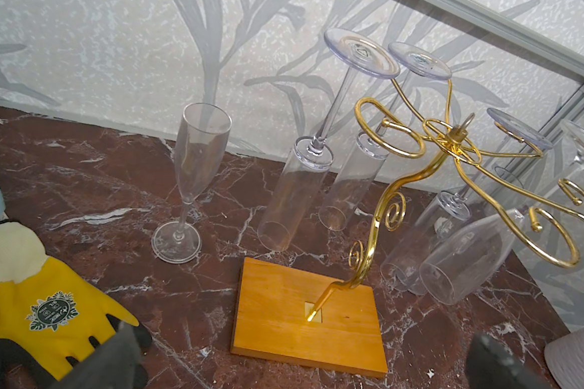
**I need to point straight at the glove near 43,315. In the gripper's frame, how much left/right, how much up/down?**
left: 25.8 centimetres / down: 19.5 centimetres

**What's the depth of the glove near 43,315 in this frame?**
roughly 33.9 centimetres

